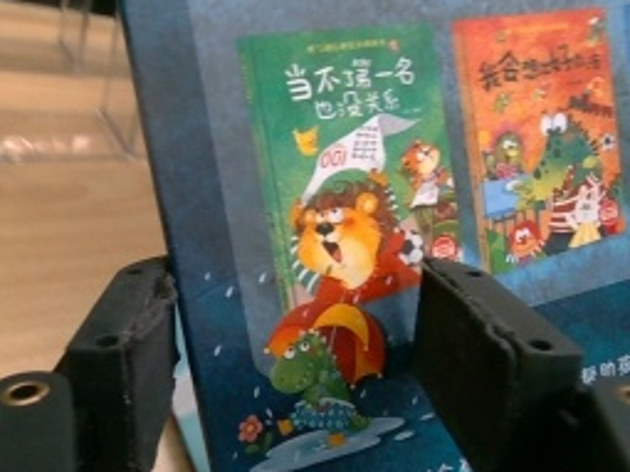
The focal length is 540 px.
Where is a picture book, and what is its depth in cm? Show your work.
Position in the image: (534, 63)
Edges: (528, 16), (555, 254)
Span in the image = sqrt((555 - 528)^2 + (254 - 16)^2) = 240 px
True span ≈ 4.9 cm
Distance = focal length * true span / span in the image = 540 * 4.9 / 240 = 11.0 cm
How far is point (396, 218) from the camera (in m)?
0.101
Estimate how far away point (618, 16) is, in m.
0.117
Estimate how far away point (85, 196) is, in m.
0.283
